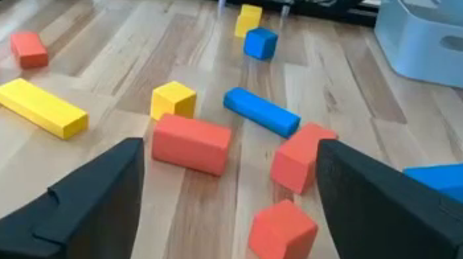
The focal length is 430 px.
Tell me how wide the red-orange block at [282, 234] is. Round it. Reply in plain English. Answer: Something like 4 cm.
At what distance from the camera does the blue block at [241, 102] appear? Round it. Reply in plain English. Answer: 43 cm or so.
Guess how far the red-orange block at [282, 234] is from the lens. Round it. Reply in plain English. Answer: Around 27 cm.
